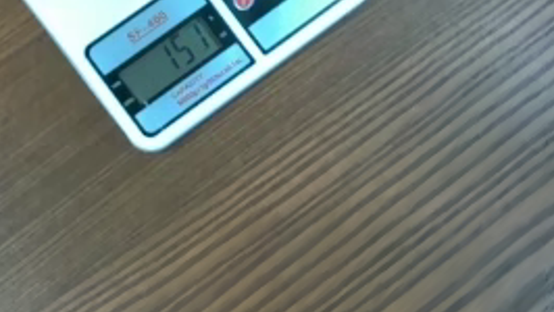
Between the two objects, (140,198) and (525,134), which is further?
(525,134)

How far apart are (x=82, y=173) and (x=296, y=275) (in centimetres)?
11.9

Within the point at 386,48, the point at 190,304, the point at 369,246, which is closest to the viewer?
the point at 190,304

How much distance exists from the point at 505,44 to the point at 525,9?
24 mm

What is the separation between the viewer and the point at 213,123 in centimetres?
34.9

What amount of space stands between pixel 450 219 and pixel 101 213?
177 mm

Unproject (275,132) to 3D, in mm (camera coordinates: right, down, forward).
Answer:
(-2, -12, 355)

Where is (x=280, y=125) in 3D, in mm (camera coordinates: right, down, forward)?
(0, -15, 356)

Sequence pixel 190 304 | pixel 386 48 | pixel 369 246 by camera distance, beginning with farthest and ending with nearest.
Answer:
pixel 386 48 → pixel 369 246 → pixel 190 304

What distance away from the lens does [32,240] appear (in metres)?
0.319

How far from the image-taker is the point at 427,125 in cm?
37.1

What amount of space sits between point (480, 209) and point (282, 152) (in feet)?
0.342

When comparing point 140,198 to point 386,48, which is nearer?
point 140,198

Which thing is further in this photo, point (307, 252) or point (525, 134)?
point (525, 134)

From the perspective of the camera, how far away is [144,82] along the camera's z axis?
32.8 cm

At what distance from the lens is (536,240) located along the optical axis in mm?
369

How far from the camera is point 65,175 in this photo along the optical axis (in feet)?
1.079

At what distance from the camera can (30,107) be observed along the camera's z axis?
33.3 cm

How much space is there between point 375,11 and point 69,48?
0.164 metres

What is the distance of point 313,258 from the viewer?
345 millimetres

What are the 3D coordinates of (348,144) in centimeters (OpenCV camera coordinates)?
(3.5, -0.5, 36.1)

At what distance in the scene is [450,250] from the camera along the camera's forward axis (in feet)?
1.179

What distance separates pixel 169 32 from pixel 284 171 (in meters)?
0.091
